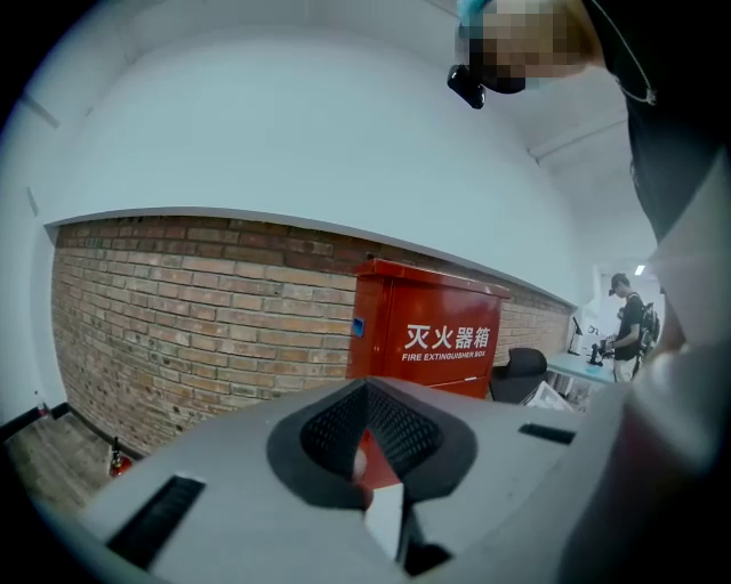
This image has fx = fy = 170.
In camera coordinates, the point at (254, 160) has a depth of 42.8 centimetres.
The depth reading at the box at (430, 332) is 30.1 centimetres.
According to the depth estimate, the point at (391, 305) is 28.2 centimetres from the camera.
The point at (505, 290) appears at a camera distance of 34.9 centimetres.
